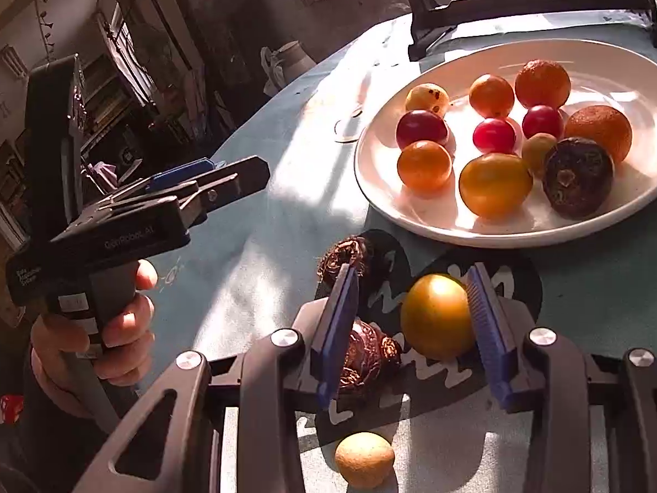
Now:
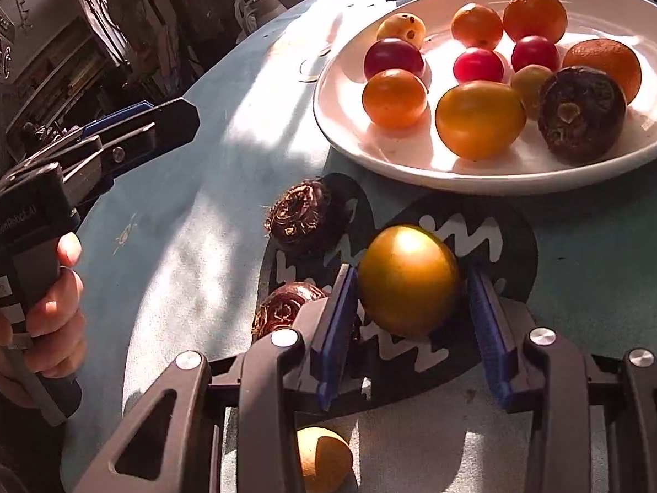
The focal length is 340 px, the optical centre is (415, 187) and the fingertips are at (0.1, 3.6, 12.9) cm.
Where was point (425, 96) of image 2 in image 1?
[449, 163]
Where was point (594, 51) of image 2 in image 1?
[590, 120]
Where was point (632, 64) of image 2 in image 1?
[622, 128]
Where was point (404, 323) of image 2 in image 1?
[436, 348]
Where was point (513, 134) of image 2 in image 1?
[523, 196]
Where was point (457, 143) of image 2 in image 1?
[477, 206]
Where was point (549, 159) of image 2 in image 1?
[552, 215]
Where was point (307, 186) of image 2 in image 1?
[353, 241]
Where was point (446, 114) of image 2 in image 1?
[468, 183]
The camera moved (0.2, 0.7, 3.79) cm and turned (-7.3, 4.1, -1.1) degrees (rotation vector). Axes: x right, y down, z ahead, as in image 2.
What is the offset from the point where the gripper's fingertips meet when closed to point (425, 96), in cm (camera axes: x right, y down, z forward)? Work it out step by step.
Same point in image 1: (449, 163)
Lens distortion: too large to triangulate
Depth by eye ≈ 18.7 cm
Right of the camera = (x − centre x) × depth ÷ focal length = (425 − 415) × 18.7 ÷ 340 = 0.6 cm
Down from the camera = (y − centre y) × depth ÷ focal length = (96 − 187) × 18.7 ÷ 340 = -5.0 cm
From the fingertips = (right, down, depth) − fingertips = (0.6, -5.0, 18.7) − (0.1, 3.6, 12.9) = (0.5, -8.6, 5.8) cm
Would closing now pinch that exact spot? no
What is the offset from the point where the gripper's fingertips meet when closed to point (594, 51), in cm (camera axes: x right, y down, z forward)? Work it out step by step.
Same point in image 1: (590, 120)
Lens distortion: too large to triangulate
Depth by eye ≈ 14.4 cm
Right of the camera ≈ 9.0 cm
Down from the camera ≈ -6.8 cm
From the fingertips = (right, down, depth) − fingertips = (9.0, -6.8, 14.4) − (0.1, 3.6, 12.9) = (8.9, -10.4, 1.5) cm
Would closing now pinch that exact spot? no
